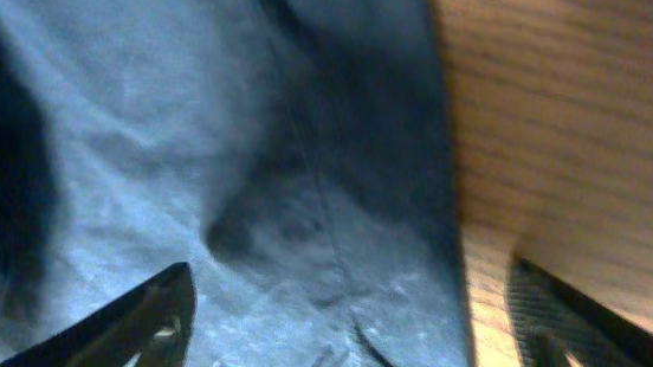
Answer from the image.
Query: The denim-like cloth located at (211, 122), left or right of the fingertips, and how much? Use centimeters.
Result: left by 3.5
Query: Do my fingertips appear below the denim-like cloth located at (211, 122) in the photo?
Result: yes
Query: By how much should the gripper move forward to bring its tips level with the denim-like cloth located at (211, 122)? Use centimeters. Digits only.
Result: 2.2
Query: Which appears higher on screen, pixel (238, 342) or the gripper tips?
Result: the gripper tips
